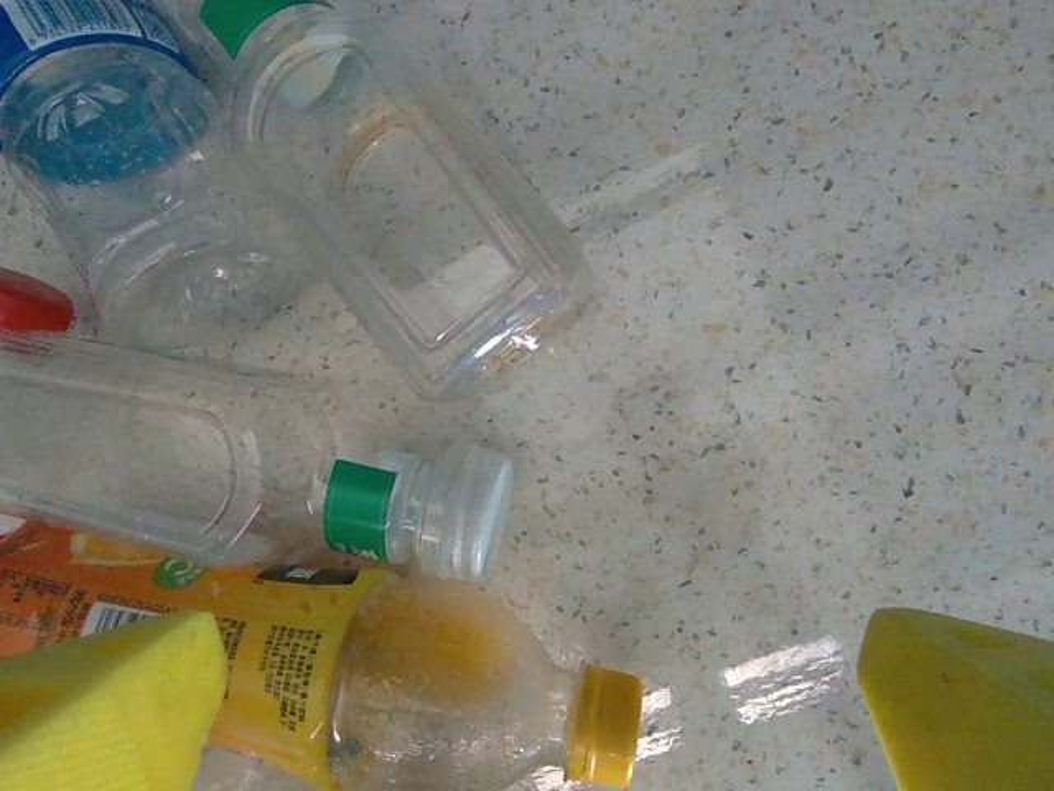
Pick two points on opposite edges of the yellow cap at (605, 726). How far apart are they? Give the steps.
Physical size ≈ 1.8 cm
Opposite edges: (573, 721), (638, 733)
Size in the image = √((638 − 573)² + (733 − 721)²) = 66 px
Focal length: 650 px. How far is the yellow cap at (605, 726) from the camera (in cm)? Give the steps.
Depth = focal length × physical size / size in the image = 650 × 1.8 / 66 = 17.7 cm
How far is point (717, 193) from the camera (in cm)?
20.6
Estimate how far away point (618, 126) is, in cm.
21.1
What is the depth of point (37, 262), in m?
0.252
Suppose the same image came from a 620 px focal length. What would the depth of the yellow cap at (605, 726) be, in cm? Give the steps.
Depth = focal length × physical size / size in the image = 620 × 1.8 / 66 = 16.9 cm
